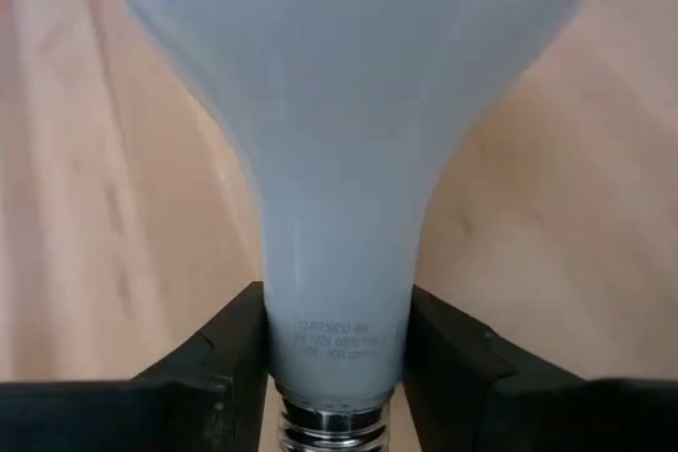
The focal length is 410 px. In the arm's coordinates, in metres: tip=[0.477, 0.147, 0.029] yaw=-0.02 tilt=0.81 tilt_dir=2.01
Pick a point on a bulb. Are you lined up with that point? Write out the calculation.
Bulb: at (335, 188)
Going straight down, the gripper lands at: (339, 300)
Error right in the image: about 0.016 m
Error up in the image: about 0.010 m
Image right, in the arm's axes = (cos(yaw), sin(yaw)) = (cos(-0.02), sin(-0.02)) = (1.000, -0.020)
Image up, in the arm's axes = (-sin(yaw), cos(yaw)) = (0.020, 1.000)
Move = error right * image right + error up * image up = 0.016 * (1.000, -0.020) + 0.010 * (0.020, 1.000) = (0.016, 0.010) m
Target = tip + move = (0.477, 0.147) + (0.016, 0.010) = (0.493, 0.157) m
Distance to move = sqrt(0.016^2 + 0.010^2) = 0.019 m
Lined up (within 0.02 m)? 0.019 < 0.02, so yes
